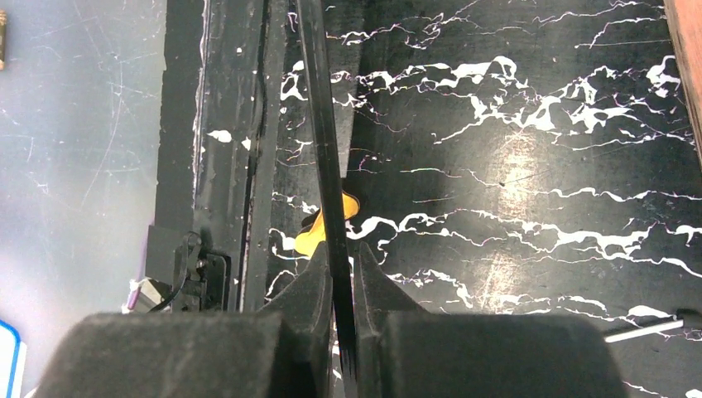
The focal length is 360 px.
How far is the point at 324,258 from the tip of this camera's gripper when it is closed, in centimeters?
3.2

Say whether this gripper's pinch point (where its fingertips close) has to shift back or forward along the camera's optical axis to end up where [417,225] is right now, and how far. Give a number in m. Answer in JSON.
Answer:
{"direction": "forward", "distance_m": 0.181}

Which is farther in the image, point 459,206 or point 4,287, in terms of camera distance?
point 4,287

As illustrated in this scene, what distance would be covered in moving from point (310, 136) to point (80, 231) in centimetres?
34.3

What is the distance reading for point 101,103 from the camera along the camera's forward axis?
1.420 feet

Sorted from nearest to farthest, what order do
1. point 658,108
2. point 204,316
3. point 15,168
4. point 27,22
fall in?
1. point 204,316
2. point 658,108
3. point 27,22
4. point 15,168

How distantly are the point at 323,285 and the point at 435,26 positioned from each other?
0.290m

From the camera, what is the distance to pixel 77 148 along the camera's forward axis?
0.451 m

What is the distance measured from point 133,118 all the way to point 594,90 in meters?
0.470

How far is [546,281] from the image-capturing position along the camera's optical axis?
30.1 cm

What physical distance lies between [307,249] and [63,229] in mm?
365

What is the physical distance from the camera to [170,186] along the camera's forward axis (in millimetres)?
410

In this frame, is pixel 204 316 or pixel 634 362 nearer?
pixel 204 316

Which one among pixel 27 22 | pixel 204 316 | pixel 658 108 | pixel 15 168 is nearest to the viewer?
pixel 204 316

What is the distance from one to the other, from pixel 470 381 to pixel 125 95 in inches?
19.68

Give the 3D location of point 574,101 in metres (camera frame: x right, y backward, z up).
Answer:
(0.179, -0.284, 0.081)

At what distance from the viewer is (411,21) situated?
0.317 meters

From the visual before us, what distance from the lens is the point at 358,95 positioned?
13.29 inches

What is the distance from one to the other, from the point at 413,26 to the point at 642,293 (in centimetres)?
29.0

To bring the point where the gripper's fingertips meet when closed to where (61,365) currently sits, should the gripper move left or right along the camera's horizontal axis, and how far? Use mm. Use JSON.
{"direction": "left", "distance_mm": 18}

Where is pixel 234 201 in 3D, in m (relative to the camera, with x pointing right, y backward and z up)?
(-0.128, -0.391, 0.001)

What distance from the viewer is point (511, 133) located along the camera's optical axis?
0.300m

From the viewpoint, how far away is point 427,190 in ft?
1.068

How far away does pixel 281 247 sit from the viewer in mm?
376

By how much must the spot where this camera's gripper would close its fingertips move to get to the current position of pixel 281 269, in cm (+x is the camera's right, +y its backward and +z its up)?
(-6.5, -22.8, -5.3)

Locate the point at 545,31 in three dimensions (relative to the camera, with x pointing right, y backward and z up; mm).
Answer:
(156, -287, 138)

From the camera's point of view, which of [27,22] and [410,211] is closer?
[410,211]
